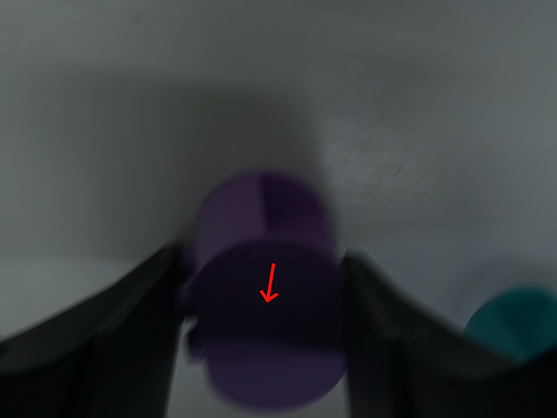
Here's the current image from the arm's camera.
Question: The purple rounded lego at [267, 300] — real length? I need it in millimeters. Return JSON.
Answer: {"value_mm": 65}

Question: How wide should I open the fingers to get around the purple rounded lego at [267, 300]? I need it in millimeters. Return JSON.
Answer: {"value_mm": 36}

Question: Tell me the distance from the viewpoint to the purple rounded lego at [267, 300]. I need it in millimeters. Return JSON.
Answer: {"value_mm": 119}

